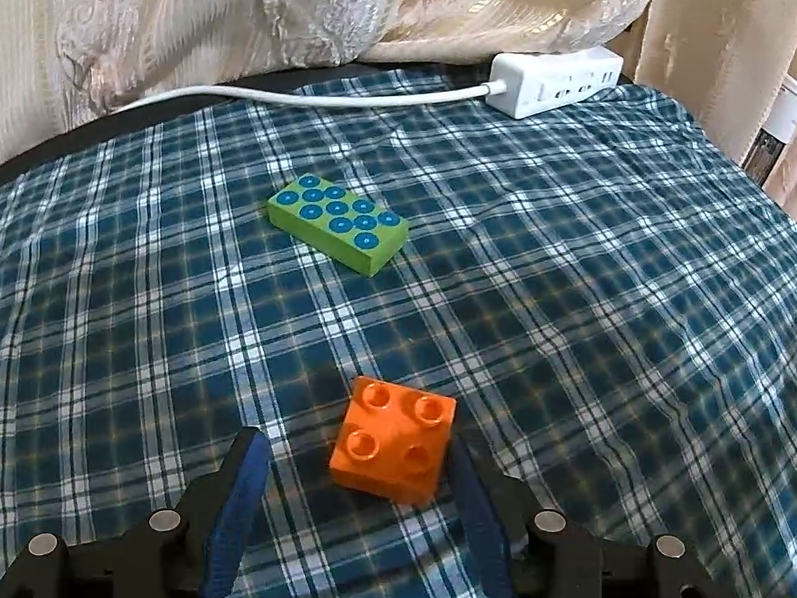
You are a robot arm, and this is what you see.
- width of the orange brick in scene: 1.2in
- straight-line distance the orange brick at pixel (395, 449) to the white power strip at pixel (557, 82): 12.0in
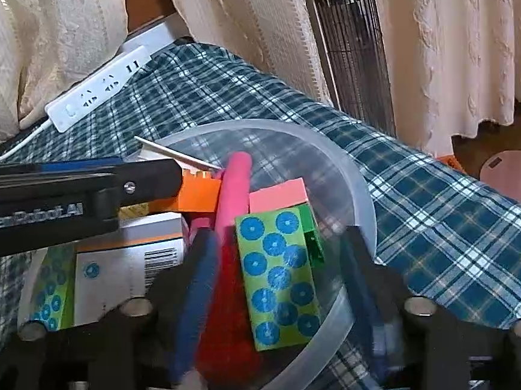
- width of the spotted block in scene: 1.2in
